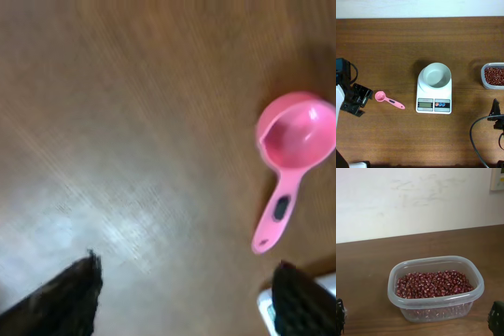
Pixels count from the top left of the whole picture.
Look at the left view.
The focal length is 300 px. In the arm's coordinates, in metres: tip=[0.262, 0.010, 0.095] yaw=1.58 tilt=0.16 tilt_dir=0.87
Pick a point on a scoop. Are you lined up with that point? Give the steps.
Scoop: pixel (295, 140)
Where the gripper would land: (169, 130)
Error right in the image ~ 0.079 m
Error up in the image ~ -0.007 m
Image right, in the arm's axes = (cos(yaw), sin(yaw)) = (cos(1.58), sin(1.58)) = (-0.009, 1.000)
Image up, in the arm's axes = (-sin(yaw), cos(yaw)) = (-1.000, -0.009)
Move = error right * image right + error up * image up = 0.079 * (-0.009, 1.000) + (-0.007) * (-1.000, -0.009) = (0.006, 0.079) m
Target = tip + move = (0.262, 0.010) + (0.006, 0.079) = (0.268, 0.089) m
Distance to move = sqrt(0.006**2 + 0.079**2) = 0.079 m
Lined up (within 0.02 m)? 0.079 >= 0.02, so no
